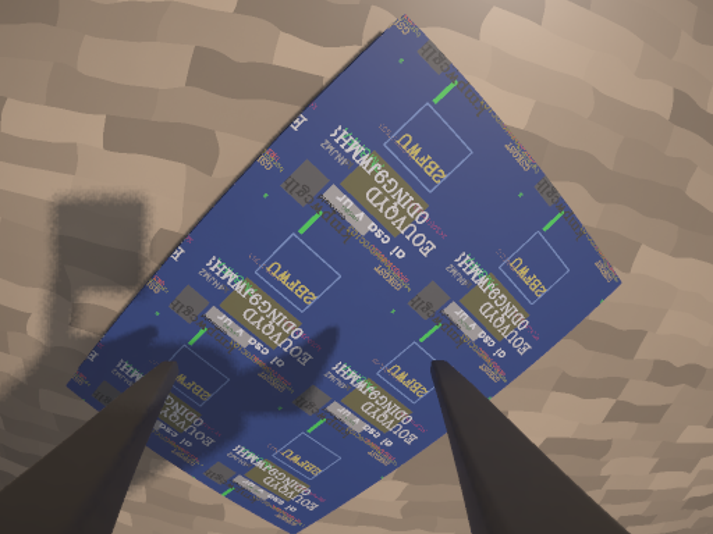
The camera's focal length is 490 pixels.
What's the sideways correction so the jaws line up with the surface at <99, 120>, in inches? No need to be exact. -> Left by 3 in.
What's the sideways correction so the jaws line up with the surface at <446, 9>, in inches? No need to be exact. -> Right by 2 in.
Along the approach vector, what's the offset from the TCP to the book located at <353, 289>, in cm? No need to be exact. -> 6 cm.
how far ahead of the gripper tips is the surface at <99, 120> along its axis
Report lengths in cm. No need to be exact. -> 7 cm.
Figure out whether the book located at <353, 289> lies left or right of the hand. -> Right.
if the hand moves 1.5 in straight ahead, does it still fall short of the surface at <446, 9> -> Yes.
